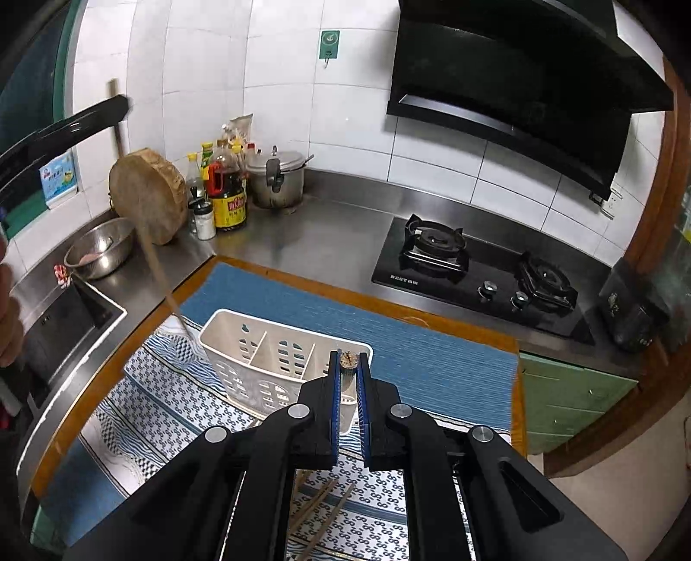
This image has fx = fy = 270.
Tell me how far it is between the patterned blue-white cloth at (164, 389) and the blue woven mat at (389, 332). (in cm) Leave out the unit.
41.0

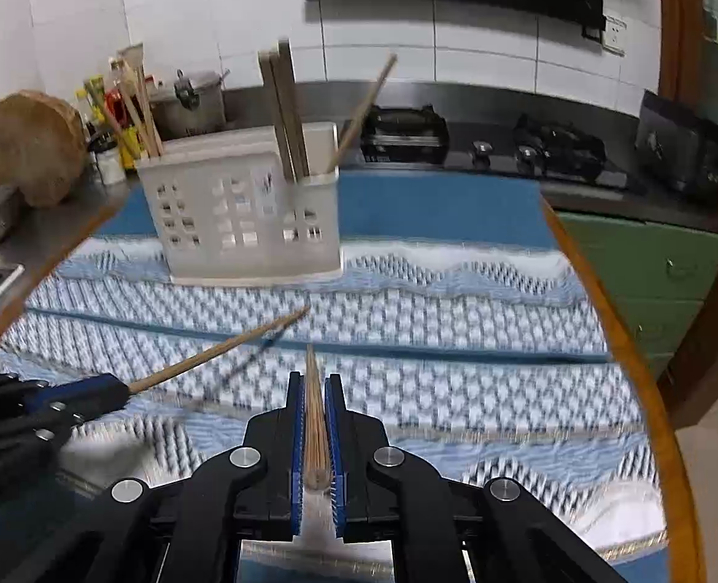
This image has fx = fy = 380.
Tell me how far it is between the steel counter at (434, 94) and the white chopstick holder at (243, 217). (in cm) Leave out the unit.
91.1

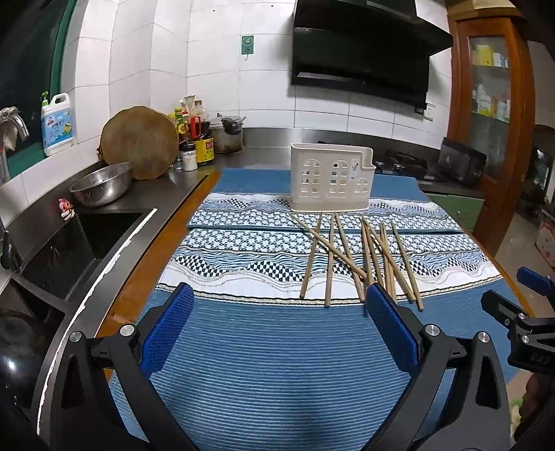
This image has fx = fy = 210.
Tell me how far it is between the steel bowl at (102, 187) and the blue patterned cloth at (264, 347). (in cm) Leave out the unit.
67.1

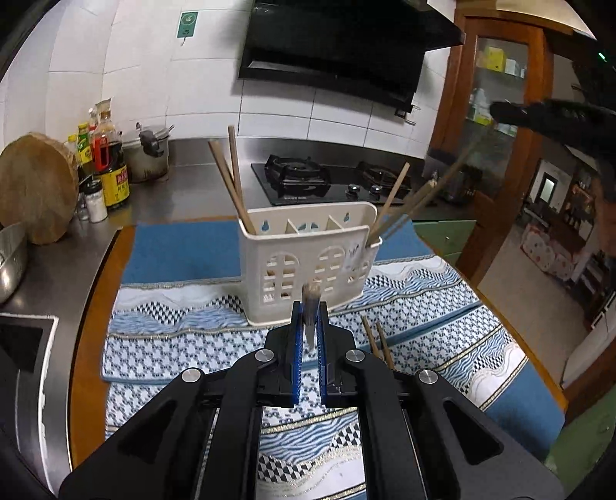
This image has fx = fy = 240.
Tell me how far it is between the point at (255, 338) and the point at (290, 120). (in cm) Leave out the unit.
98.1

